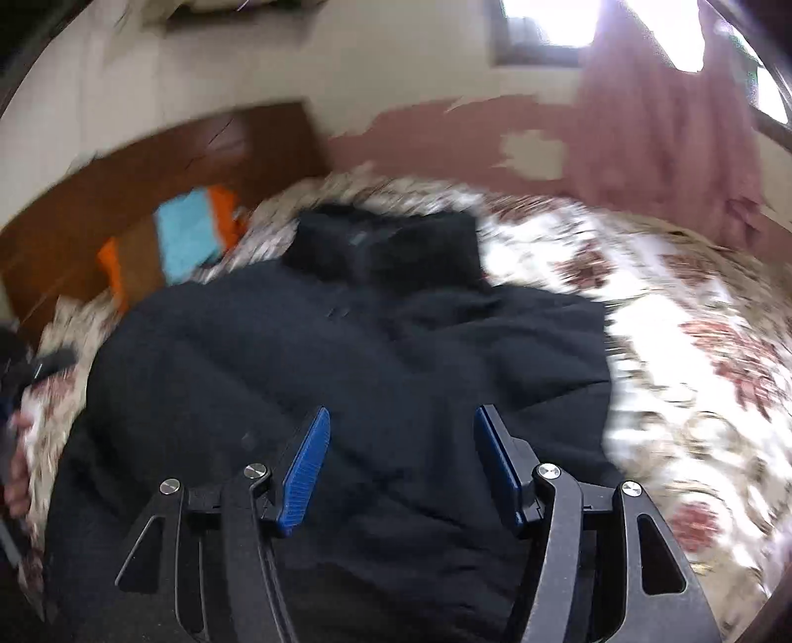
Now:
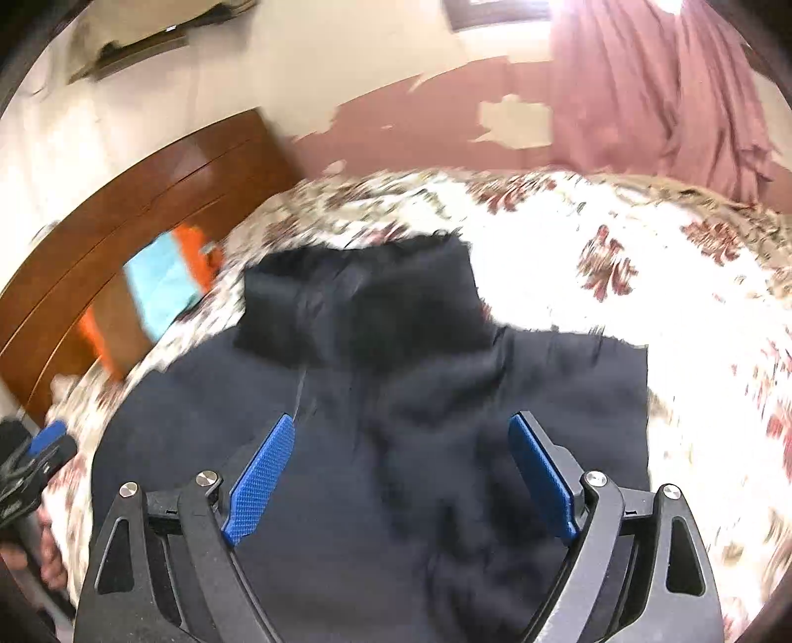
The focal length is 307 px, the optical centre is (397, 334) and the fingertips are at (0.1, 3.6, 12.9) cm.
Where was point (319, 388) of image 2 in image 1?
[351, 298]
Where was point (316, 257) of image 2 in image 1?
[360, 213]
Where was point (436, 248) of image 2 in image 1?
[453, 215]
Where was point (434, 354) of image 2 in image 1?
[443, 287]
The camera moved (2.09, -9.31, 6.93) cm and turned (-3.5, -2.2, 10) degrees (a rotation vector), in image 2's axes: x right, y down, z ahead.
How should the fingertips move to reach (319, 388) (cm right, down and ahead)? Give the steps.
In image 1: (351, 298)
Lens distortion: small
Without the rotation = (351, 298) rotated by (3.5, 2.2, -10) degrees = (355, 287)
Shift in y = 287 - 388 = -101 px
Pixels from centre = 287 - 334 = -47 px
Depth = (focal length * move down - pixels from centre * move ahead) / shift = (307 * (-9.31) - (-47) * 6.93) / (-101) = (-2858.17 - (-325.71)) / (-101) = -2532.46 / (-101) = 25.1 cm
Right of the camera: about -6.7 cm
Down from the camera: about 4.6 cm
From the fingertips = (right, down, depth) - fingertips = (-6.7, 4.6, 25.1) - (0.1, 3.6, 12.9) = (-6.8, 1.0, 12.2) cm
Would closing now pinch that exact spot? no
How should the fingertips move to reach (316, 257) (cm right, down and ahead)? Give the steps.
In image 1: (360, 213)
Lens distortion: too large to triangulate
Depth: about 30.3 cm
Right of the camera: about -8.5 cm
Down from the camera: about -7.9 cm
From the fingertips = (right, down, depth) - fingertips = (-8.5, -7.9, 30.3) - (0.1, 3.6, 12.9) = (-8.6, -11.5, 17.4) cm
Would closing now pinch that exact spot? no
